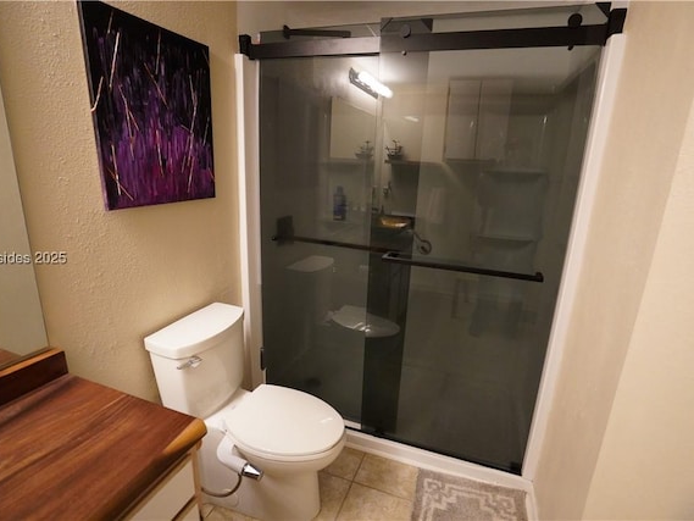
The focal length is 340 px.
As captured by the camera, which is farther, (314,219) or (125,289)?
(314,219)

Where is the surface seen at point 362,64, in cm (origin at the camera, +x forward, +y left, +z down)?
(154, -8, -89)

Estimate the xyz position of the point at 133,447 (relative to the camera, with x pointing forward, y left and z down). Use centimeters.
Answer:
(76, 47, 41)

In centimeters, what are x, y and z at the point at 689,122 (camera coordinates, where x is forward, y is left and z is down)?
(62, -67, -27)

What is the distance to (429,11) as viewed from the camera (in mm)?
1618

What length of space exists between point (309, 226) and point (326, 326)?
1.90ft

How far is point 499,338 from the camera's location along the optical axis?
1.57 metres

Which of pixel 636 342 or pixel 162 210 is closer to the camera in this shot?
pixel 636 342

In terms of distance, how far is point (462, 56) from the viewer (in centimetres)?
134

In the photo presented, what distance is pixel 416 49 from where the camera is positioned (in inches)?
54.2

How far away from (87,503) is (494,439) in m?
1.66

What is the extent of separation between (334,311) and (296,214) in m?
0.58

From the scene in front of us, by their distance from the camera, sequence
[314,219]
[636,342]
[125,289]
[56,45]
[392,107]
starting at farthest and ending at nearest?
1. [314,219]
2. [392,107]
3. [125,289]
4. [56,45]
5. [636,342]

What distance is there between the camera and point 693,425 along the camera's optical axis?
70 centimetres

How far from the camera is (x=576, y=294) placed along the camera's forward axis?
129 centimetres

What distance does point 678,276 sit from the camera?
0.66 metres

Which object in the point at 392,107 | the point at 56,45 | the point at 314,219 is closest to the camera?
the point at 56,45

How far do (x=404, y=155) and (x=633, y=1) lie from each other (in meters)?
0.88

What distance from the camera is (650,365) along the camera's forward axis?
2.36ft

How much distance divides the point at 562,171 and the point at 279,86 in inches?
53.7

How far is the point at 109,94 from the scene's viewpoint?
1.06 metres

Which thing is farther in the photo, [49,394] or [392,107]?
[392,107]

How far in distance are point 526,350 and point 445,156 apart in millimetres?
963
